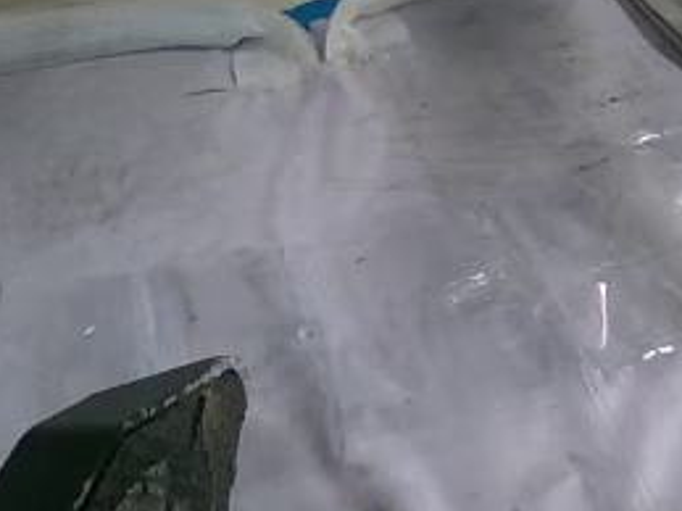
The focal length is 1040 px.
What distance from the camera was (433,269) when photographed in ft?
0.41

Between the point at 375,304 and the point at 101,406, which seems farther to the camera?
the point at 375,304

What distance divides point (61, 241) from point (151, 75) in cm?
3.5

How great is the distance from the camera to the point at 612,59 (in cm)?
15.2

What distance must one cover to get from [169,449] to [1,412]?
0.154 feet

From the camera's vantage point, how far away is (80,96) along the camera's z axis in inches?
6.38

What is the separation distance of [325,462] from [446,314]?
0.02 m

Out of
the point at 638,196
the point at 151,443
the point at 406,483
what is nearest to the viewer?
the point at 151,443

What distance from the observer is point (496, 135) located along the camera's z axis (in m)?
0.14

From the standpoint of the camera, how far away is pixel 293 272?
0.431 ft

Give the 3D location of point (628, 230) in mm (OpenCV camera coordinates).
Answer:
(36, -3, 126)

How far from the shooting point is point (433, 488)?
0.339 ft

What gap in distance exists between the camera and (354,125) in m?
0.15

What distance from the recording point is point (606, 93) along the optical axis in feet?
0.48

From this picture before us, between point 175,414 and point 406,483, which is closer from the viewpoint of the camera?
point 175,414

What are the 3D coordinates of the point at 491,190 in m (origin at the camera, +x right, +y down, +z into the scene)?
(0.020, -0.008, 0.135)

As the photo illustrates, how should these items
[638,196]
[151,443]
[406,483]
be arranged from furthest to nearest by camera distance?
[638,196], [406,483], [151,443]

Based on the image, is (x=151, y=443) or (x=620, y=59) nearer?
(x=151, y=443)

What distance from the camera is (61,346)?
127 mm

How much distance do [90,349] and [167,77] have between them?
2.09 inches

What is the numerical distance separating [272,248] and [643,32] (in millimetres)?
67

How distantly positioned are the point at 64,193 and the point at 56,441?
76 millimetres

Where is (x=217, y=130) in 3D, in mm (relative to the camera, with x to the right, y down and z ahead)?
(-17, -18, 155)
